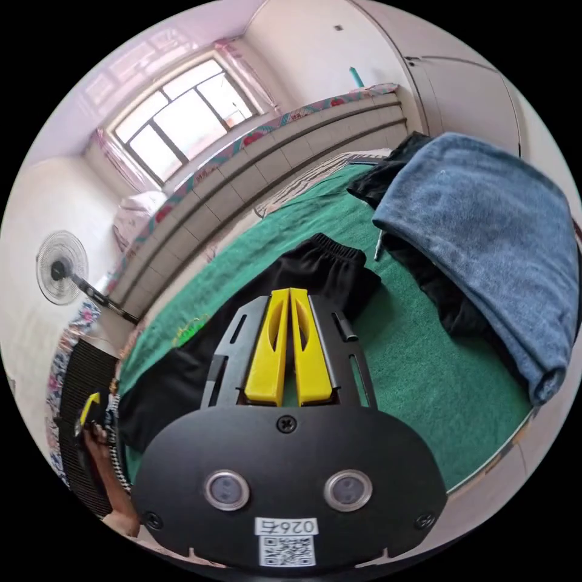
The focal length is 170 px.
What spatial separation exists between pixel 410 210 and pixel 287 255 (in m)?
0.320

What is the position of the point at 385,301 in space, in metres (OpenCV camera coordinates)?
(0.192, 0.009, 0.312)

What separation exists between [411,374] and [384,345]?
7.3 centimetres

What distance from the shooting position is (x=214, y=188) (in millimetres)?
1212

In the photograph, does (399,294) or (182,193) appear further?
(182,193)

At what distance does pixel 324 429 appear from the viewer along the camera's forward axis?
0.143 ft

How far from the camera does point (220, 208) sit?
4.452ft

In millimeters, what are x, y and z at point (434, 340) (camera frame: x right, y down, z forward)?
(250, 75, 228)

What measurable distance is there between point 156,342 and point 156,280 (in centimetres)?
86.3

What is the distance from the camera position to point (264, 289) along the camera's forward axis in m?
0.451

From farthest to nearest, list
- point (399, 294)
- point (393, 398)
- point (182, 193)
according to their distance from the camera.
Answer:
point (182, 193)
point (399, 294)
point (393, 398)

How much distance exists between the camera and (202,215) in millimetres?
1310

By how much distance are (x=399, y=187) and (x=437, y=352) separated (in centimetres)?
33.8

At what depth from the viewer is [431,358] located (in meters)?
0.216

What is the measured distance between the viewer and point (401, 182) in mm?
277

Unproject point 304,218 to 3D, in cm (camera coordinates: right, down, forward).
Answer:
(5.1, -29.1, 59.1)

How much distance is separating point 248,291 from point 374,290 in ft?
1.067

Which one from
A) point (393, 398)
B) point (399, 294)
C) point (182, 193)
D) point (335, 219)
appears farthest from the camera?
point (182, 193)

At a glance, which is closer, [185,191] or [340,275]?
[340,275]

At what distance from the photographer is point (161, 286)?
4.441 ft

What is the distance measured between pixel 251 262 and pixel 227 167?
45.42 inches

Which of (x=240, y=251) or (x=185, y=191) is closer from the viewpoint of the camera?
(x=240, y=251)

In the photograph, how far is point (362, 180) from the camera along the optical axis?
0.385 metres
